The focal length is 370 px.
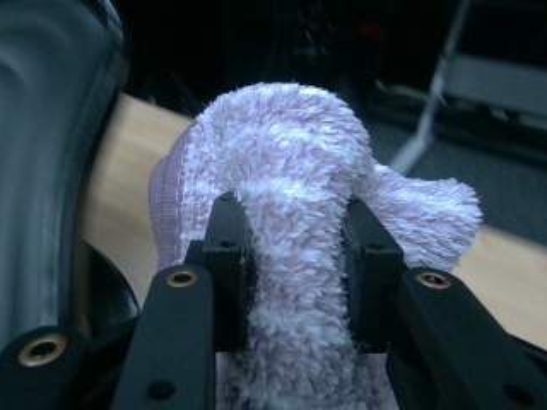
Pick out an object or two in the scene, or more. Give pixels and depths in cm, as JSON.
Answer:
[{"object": "cloth", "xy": [298, 161], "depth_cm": 9.8}]

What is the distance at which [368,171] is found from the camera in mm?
112

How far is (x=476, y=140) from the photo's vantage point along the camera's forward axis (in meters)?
1.702

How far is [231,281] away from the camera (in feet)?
0.251

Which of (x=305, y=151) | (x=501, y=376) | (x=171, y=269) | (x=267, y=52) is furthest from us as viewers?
(x=267, y=52)

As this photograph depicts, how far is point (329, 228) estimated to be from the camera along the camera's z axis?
9.0 cm

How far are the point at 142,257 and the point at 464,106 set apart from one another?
1.995 m

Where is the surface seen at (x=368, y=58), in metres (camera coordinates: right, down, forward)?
(0.401, -0.622, 1.604)

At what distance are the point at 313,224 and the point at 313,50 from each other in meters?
1.794

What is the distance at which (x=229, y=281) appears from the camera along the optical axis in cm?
7.7

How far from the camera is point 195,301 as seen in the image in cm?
6.3

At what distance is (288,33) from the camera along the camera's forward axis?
143.4cm

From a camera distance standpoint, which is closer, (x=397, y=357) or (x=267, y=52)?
(x=397, y=357)

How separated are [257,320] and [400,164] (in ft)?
4.977

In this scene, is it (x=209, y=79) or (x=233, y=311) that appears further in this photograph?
(x=209, y=79)

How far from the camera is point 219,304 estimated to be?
0.077m

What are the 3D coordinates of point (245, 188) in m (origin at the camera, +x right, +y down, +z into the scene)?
(-0.008, -0.004, 0.099)

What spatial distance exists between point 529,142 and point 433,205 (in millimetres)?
1938
